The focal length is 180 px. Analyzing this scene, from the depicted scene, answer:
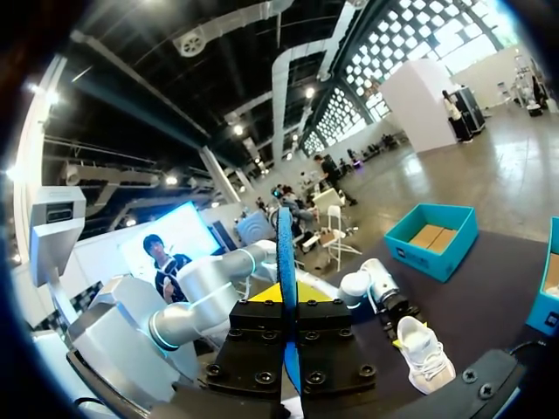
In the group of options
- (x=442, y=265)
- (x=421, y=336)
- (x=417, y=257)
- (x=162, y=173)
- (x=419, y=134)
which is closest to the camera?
(x=421, y=336)

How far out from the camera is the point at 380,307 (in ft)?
1.75

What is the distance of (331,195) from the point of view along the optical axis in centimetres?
296.7

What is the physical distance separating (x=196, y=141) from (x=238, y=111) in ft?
5.82

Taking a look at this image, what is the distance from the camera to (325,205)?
116.96 inches

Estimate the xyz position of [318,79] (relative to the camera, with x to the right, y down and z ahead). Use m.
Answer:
(1.038, -5.281, 5.748)

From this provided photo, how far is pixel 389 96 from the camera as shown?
4427mm

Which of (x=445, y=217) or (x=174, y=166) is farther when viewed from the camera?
(x=174, y=166)

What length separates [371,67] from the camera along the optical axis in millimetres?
4569

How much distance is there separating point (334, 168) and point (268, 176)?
2.79m

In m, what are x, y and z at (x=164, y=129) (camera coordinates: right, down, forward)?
(-3.469, -2.321, 3.740)

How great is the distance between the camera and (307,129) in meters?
7.95

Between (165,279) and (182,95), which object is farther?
(182,95)

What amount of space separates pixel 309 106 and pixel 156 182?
23.306 ft

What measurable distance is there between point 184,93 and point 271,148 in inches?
185.58

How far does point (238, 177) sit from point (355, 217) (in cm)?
557.8

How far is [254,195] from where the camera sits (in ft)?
24.73

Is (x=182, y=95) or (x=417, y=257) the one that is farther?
(x=182, y=95)

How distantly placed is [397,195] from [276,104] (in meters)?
5.16

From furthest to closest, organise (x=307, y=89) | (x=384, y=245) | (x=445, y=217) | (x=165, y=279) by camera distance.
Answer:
1. (x=307, y=89)
2. (x=165, y=279)
3. (x=384, y=245)
4. (x=445, y=217)

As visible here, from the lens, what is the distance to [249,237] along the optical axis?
334.4cm

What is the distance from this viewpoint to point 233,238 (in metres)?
5.36

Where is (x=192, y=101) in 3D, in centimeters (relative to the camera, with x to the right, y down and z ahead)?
(-279.3, -318.3, 390.8)
